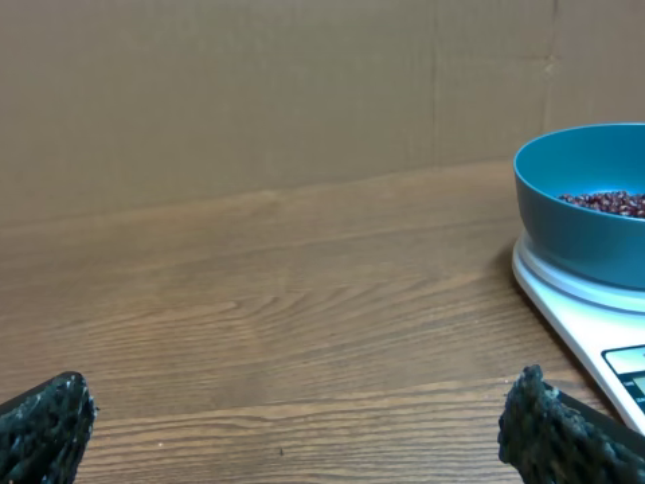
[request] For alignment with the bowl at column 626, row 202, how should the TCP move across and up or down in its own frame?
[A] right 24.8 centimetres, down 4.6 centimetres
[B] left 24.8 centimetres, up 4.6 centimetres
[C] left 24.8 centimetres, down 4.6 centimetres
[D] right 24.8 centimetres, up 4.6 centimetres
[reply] [A]
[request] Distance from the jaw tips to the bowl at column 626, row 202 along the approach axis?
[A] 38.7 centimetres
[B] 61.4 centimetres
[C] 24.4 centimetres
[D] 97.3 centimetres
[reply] [C]
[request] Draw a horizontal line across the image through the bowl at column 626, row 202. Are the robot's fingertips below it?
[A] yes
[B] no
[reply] [A]
